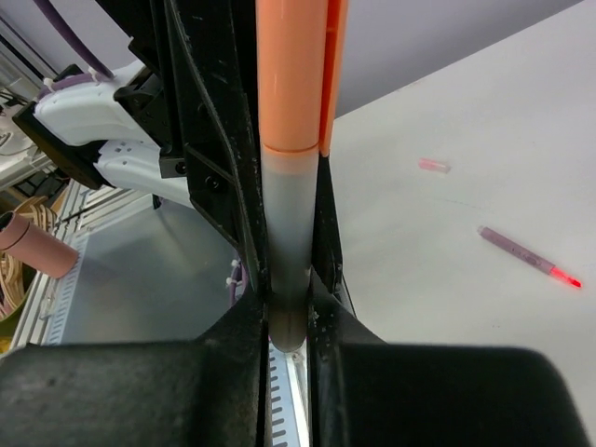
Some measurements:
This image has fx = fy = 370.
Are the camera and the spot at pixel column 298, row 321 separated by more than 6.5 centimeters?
Yes
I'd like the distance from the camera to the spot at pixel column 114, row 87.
29.9 centimeters
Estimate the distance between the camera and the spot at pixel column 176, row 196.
40.8 centimeters
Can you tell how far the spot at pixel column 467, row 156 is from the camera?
47.6 centimeters
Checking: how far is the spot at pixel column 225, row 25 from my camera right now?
11.3 centimeters
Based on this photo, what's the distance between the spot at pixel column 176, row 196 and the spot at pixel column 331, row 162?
26.2 centimeters
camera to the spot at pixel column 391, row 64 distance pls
63.5 centimeters
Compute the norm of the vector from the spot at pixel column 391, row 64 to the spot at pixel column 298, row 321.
62.7 centimeters
